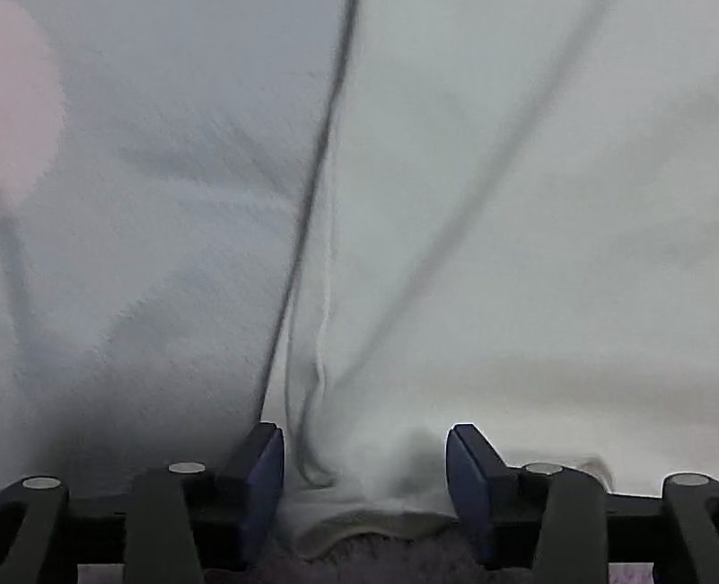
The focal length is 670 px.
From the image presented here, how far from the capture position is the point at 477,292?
0.18 metres

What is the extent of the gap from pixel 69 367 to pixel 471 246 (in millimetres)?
117

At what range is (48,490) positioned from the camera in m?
0.08

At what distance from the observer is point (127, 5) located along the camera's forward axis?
0.17 meters

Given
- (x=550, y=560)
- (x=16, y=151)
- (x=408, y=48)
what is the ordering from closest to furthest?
(x=550, y=560) → (x=16, y=151) → (x=408, y=48)

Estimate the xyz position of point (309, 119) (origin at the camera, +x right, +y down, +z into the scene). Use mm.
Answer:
(-14, -49, 183)

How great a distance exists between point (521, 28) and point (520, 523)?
0.15 metres

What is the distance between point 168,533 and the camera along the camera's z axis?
0.08 m

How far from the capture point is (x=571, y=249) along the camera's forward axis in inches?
7.45

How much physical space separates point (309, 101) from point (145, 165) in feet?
0.16

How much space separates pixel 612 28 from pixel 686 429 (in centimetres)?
13.3

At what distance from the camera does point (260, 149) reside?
18.1 centimetres

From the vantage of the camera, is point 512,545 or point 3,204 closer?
point 512,545

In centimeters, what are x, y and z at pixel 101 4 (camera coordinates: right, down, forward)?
(-7.3, -8.0, 16.4)

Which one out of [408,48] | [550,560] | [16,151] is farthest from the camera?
[408,48]

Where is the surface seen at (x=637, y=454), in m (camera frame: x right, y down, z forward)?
(0.081, 0.048, 0.178)

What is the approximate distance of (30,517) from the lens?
78 millimetres

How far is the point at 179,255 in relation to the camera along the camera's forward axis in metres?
0.18

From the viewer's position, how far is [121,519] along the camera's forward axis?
81mm

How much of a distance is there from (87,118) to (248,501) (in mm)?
121

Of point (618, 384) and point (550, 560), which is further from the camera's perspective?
point (618, 384)

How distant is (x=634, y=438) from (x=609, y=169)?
83 millimetres

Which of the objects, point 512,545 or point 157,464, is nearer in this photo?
point 512,545
